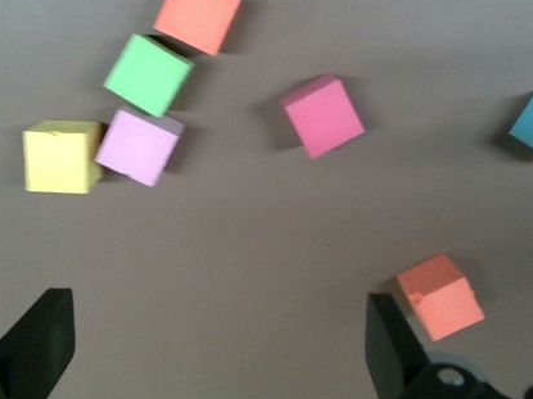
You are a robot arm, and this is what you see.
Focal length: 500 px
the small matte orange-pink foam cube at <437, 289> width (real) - 7 cm
